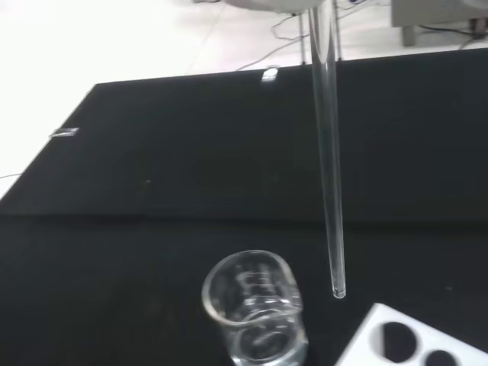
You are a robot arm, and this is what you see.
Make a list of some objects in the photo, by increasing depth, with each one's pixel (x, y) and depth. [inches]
- white board with holes: [386, 336]; 12.7 in
- clear glass beaker: [254, 296]; 16.1 in

